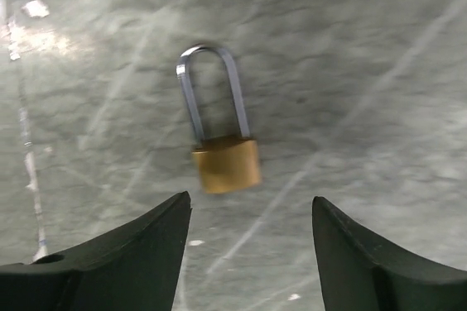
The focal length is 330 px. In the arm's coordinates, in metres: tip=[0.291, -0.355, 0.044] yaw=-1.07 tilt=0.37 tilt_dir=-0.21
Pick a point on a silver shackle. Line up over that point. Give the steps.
Silver shackle: at (183, 67)
Going straight down, the gripper lands at: (244, 179)
Gap right in the picture ≈ -0.023 m
Gap up in the picture ≈ 0.054 m
Picture right, in the arm's axes = (cos(yaw), sin(yaw)) = (cos(-1.07), sin(-1.07)) = (0.480, -0.877)
Picture up, in the arm's axes = (-sin(yaw), cos(yaw)) = (0.877, 0.480)
Move = gap right · picture right + gap up · picture up = -0.023 · (0.480, -0.877) + 0.054 · (0.877, 0.480) = (0.036, 0.046) m
New position = tip + move = (0.291, -0.355) + (0.036, 0.046) = (0.327, -0.309) m
Distance to move = √(0.036² + 0.046²) = 0.058 m
Lined up already (within 0.02 m)? 0.058 ≥ 0.02, so no
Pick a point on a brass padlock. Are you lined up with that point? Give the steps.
Brass padlock: at (227, 160)
Going straight down, the gripper lands at: (244, 179)
Gap right in the picture ≈ -0.008 m
Gap up in the picture ≈ 0.011 m
Picture right, in the arm's axes = (cos(yaw), sin(yaw)) = (cos(-1.07), sin(-1.07)) = (0.480, -0.877)
Picture up, in the arm's axes = (-sin(yaw), cos(yaw)) = (0.877, 0.480)
Move = gap right · picture right + gap up · picture up = -0.008 · (0.480, -0.877) + 0.011 · (0.877, 0.480) = (0.006, 0.012) m
New position = tip + move = (0.291, -0.355) + (0.006, 0.012) = (0.297, -0.343) m
Distance to move = √(0.006² + 0.012²) = 0.013 m
Lined up (within 0.02 m)? 0.013 < 0.02, so yes
